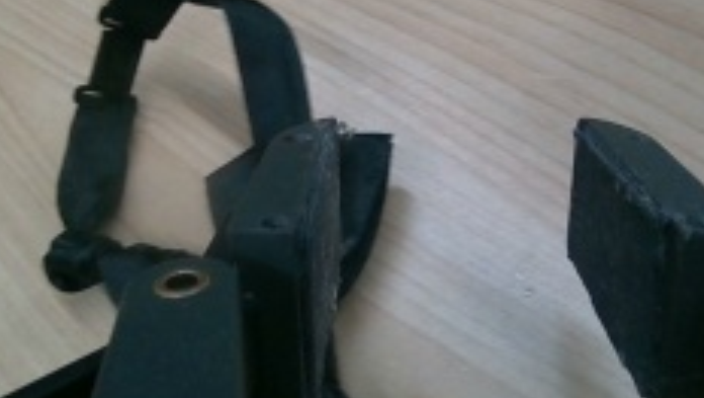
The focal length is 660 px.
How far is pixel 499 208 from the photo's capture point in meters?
0.145

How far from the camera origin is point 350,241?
0.466ft

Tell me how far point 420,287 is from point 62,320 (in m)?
0.084

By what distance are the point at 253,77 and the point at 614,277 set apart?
0.081 metres

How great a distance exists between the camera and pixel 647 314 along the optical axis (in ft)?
0.245

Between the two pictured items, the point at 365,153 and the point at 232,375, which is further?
the point at 365,153

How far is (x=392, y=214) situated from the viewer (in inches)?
5.96

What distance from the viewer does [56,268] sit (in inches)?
5.62

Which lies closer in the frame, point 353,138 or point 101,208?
point 353,138

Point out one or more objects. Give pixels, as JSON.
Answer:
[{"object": "bow tie", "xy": [271, 101]}]

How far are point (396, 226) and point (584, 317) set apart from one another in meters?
0.045

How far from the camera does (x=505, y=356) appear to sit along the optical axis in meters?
0.130

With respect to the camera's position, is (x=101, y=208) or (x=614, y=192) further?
(x=101, y=208)

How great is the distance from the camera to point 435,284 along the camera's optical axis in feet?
0.462

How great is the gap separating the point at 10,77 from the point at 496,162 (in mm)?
150

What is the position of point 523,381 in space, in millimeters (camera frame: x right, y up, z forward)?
(33, -35, 127)

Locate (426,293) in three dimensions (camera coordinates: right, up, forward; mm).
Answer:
(16, -20, 140)

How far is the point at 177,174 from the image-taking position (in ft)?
0.565
